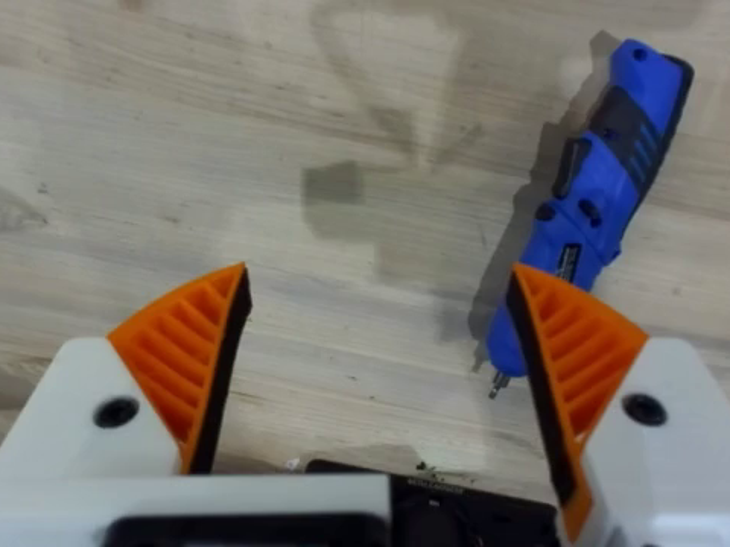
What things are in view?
An electric screwdriver, a dark flat object at the bottom edge, a wooden surface and the gripper's two fingers are in view.

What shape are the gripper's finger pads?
They are roughly triangular, with ribs and a tapered tip.

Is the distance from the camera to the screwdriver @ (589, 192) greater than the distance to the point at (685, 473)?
yep

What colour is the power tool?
It is blue with black parts.

